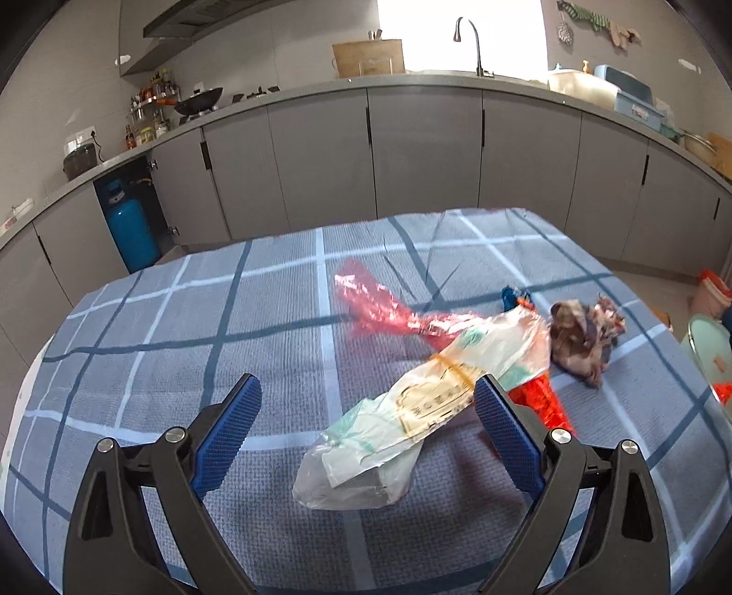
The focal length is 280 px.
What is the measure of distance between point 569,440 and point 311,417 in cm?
15.2

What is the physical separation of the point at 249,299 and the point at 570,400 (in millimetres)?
306

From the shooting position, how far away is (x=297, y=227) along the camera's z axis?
1.27m

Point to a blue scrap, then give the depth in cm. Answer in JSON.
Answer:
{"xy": [513, 295], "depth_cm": 21.3}

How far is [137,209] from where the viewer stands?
45.98 inches

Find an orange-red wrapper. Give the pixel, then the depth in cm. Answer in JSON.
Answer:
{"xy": [545, 403], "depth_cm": 14.3}

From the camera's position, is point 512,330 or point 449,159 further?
point 449,159

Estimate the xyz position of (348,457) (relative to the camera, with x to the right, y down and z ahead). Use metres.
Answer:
(-0.007, 0.060, 0.096)

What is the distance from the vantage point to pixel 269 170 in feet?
3.63

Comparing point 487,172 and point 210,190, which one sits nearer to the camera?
point 487,172

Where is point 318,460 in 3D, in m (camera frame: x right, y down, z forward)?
(-0.019, 0.064, 0.099)

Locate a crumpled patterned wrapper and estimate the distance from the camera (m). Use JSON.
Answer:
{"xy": [581, 339], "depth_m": 0.162}

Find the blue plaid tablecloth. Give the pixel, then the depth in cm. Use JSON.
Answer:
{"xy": [183, 348], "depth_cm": 22.9}

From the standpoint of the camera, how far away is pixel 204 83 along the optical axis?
125.1 centimetres

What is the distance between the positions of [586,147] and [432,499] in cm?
125.9

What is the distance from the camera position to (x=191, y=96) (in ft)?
3.36

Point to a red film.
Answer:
(371,307)

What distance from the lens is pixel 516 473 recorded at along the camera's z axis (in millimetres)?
67

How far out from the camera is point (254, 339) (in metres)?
0.23

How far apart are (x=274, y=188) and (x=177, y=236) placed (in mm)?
818

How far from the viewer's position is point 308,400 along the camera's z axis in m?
0.18

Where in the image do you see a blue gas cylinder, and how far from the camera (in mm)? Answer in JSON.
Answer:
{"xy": [131, 229], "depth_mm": 1137}

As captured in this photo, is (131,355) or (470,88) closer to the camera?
(131,355)
